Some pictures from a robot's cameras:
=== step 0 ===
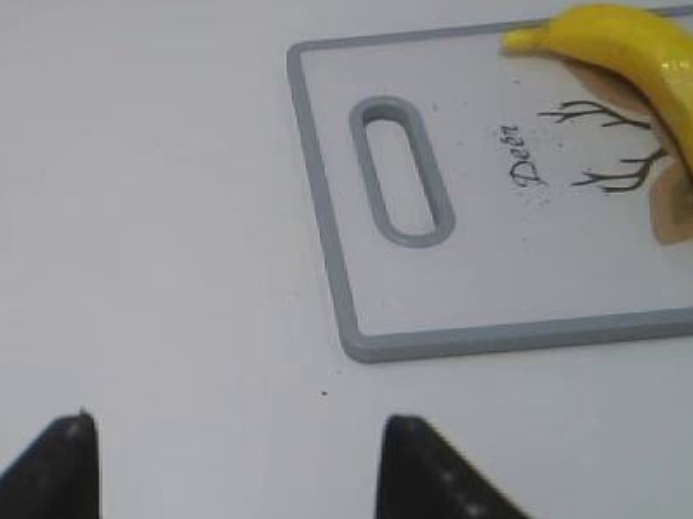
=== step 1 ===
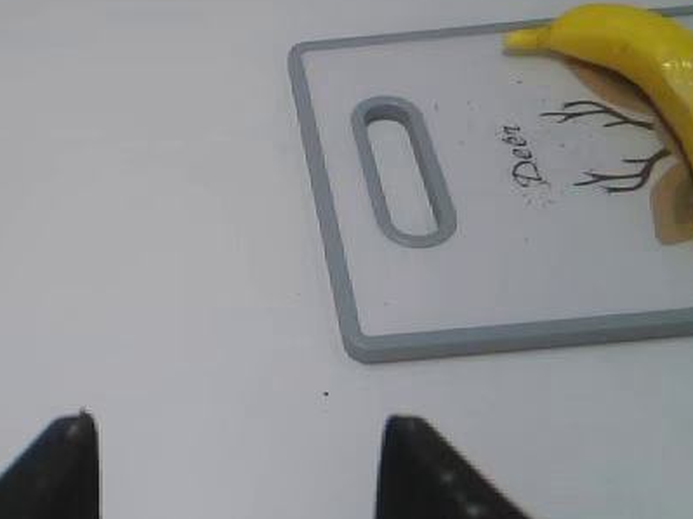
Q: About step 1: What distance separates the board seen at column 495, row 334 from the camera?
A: ~39.2 cm
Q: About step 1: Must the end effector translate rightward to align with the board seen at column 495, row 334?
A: yes
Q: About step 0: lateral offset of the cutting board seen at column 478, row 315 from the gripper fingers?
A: right: 11.7 cm
